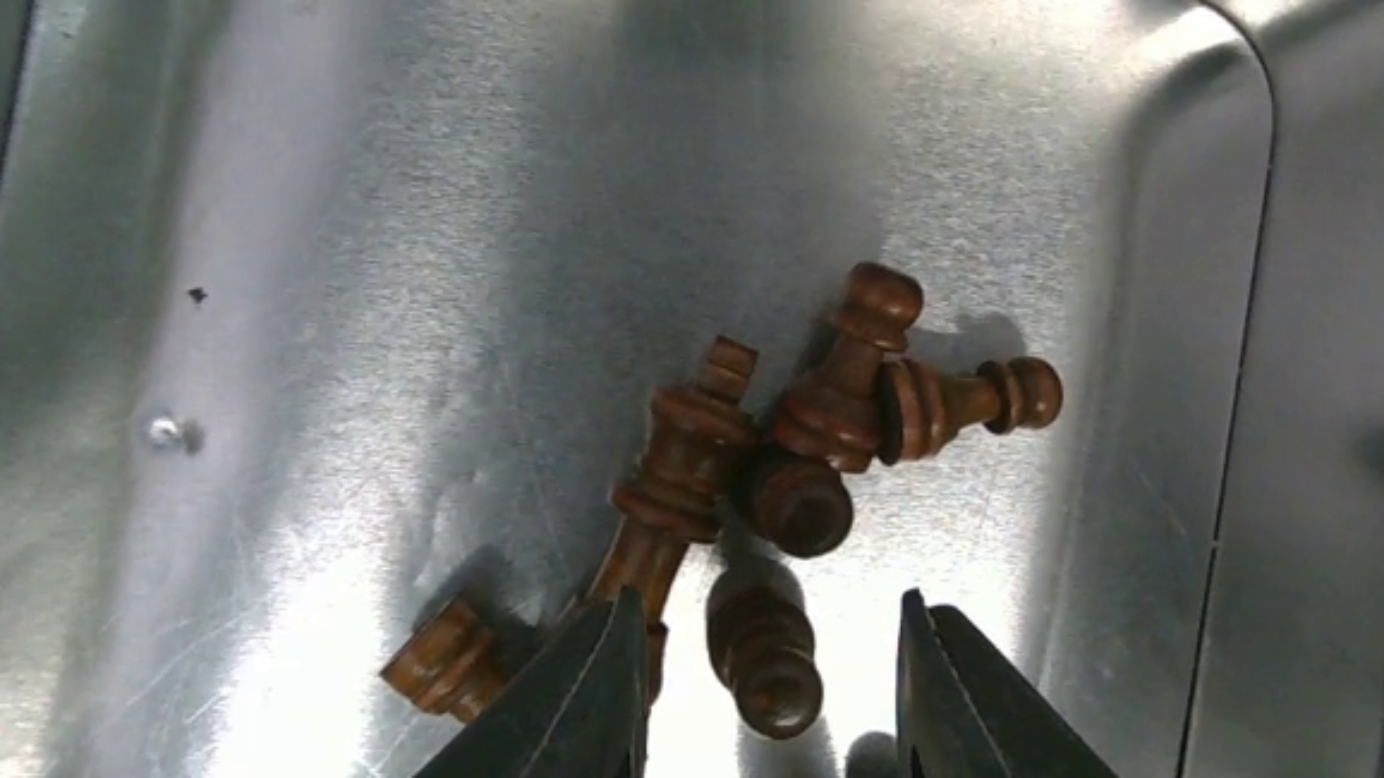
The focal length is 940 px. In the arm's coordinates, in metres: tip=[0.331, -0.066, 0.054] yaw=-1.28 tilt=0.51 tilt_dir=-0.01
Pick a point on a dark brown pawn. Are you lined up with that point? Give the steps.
Dark brown pawn: at (757, 633)
Going straight down, the gripper lands at: (729, 564)
Offset right in the picture ≈ 0.002 m
Offset up in the picture ≈ -0.007 m
Picture right, in the arm's axes = (cos(yaw), sin(yaw)) = (cos(-1.28), sin(-1.28)) = (0.287, -0.958)
Picture up, in the arm's axes = (-sin(yaw), cos(yaw)) = (0.958, 0.287)
Move = offset right · picture right + offset up · picture up = 0.002 · (0.287, -0.958) + (-0.007) · (0.958, 0.287) = (-0.006, -0.004) m
Target = tip + move = (0.331, -0.066) + (-0.006, -0.004) = (0.325, -0.070) m
Distance to move = √((-0.006)² + (-0.004)²) = 0.007 m
Lined up (within 0.02 m)? 0.007 < 0.02, so yes
